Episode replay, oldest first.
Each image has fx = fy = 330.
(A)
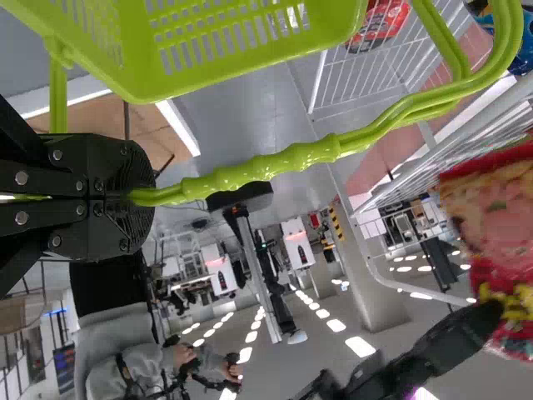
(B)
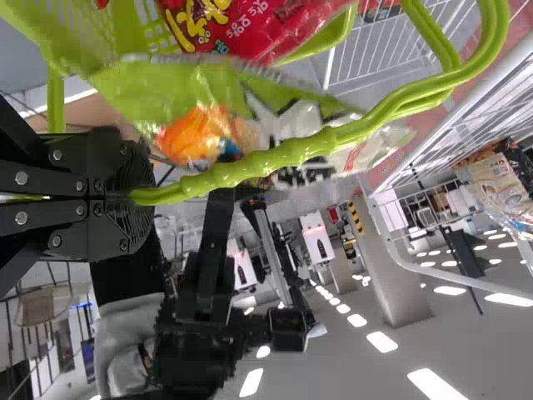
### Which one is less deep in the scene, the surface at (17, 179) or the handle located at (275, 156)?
the surface at (17, 179)

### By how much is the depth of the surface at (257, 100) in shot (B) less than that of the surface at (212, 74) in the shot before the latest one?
162 millimeters

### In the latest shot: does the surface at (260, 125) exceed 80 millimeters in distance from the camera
yes

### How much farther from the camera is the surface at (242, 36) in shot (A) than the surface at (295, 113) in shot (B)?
145 millimeters

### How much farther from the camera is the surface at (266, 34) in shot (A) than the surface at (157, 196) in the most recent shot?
142 millimeters

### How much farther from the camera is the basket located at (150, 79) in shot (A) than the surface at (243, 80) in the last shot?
158 millimeters

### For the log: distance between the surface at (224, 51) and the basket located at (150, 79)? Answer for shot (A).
78 millimeters

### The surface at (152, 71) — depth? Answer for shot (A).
321 millimeters

